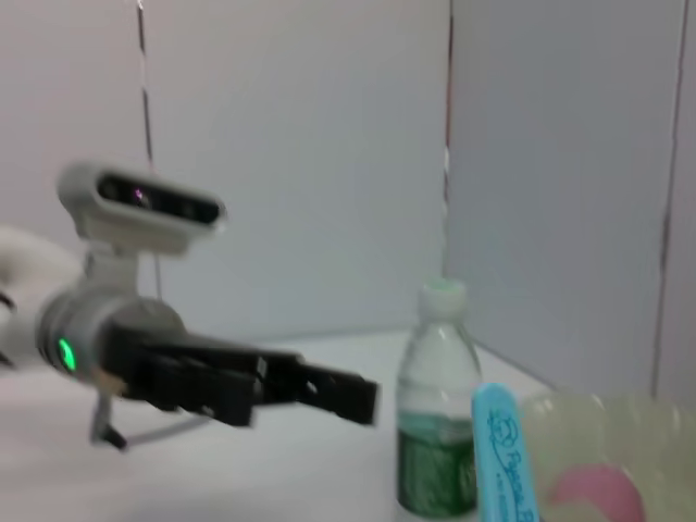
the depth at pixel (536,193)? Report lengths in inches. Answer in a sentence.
Pixel (536,193) sits 29 inches from the camera.
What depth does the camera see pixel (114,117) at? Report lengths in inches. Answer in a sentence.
From the viewpoint of this photo, pixel (114,117) is 31 inches away.
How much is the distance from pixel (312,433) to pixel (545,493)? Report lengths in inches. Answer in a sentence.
Pixel (545,493) lies at a distance from pixel (312,433) of about 9 inches.
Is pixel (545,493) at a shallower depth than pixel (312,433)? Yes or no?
yes
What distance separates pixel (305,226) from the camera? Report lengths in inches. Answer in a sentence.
In camera coordinates, pixel (305,226) has a depth of 35 inches.
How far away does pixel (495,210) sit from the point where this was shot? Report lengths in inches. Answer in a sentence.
Judging by eye, pixel (495,210) is 33 inches from the camera.
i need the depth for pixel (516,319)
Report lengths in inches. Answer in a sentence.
In camera coordinates, pixel (516,319) has a depth of 32 inches.
